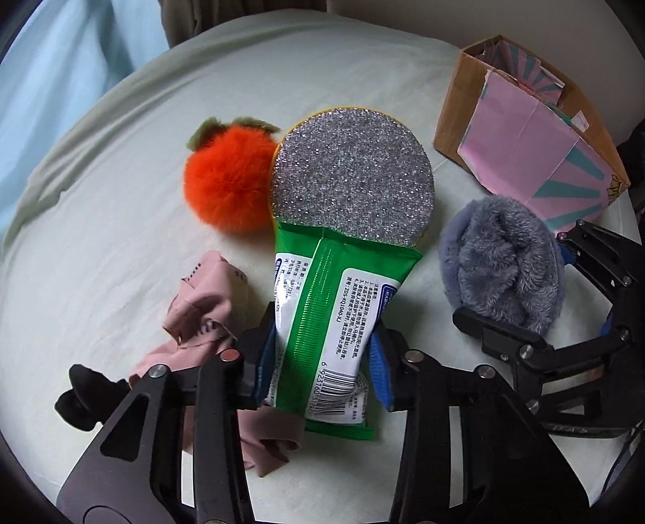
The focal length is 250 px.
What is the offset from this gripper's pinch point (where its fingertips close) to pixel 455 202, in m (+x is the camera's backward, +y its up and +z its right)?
(-0.027, 0.072, 0.098)

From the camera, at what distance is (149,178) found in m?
0.176

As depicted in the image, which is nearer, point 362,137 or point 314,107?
point 362,137

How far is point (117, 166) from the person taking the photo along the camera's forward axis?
0.190 metres

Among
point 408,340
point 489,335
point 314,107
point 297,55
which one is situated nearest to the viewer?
point 489,335

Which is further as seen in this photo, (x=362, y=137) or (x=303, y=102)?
(x=303, y=102)

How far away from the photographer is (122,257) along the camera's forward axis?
0.460ft

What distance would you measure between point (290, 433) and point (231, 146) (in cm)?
14.4

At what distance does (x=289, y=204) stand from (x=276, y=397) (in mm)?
86

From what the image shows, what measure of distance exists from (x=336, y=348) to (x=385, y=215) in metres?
0.063

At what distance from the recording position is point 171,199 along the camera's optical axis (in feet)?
0.533

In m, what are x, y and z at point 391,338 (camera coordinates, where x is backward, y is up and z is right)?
(-0.089, -0.033, 0.027)

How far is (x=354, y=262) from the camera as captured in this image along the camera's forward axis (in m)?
0.099

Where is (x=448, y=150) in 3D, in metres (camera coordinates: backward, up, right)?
(-0.176, 0.087, 0.107)

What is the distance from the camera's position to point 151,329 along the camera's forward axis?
0.386 ft

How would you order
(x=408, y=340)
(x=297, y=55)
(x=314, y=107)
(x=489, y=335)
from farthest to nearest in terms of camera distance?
1. (x=297, y=55)
2. (x=314, y=107)
3. (x=408, y=340)
4. (x=489, y=335)

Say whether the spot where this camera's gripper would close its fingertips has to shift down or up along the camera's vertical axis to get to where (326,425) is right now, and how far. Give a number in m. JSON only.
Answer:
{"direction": "down", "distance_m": 0.045}

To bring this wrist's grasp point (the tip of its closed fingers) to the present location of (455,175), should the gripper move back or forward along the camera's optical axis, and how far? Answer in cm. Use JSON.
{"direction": "forward", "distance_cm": 4.1}

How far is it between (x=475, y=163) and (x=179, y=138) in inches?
10.68

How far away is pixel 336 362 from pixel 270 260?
0.071 meters

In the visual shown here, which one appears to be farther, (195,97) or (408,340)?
(195,97)

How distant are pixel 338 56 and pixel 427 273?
13.78 inches

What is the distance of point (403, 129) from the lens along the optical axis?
110 millimetres

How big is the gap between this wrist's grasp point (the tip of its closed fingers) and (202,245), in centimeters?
8.5

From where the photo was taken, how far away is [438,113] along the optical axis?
21.1cm

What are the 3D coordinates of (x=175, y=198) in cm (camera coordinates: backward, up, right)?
(-16.3, 4.2, -11.2)

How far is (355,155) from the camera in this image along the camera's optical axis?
0.362ft
